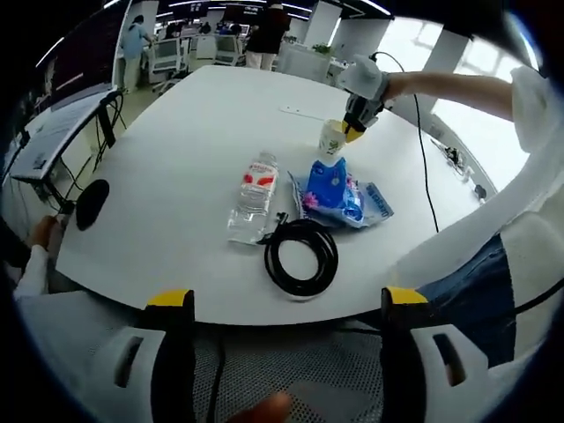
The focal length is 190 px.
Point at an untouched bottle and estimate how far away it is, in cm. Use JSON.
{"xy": [249, 215], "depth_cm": 25.5}
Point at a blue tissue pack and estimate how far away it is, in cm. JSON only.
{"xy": [330, 197], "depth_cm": 31.5}
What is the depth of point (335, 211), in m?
0.28
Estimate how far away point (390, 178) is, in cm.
47.7
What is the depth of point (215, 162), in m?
0.34
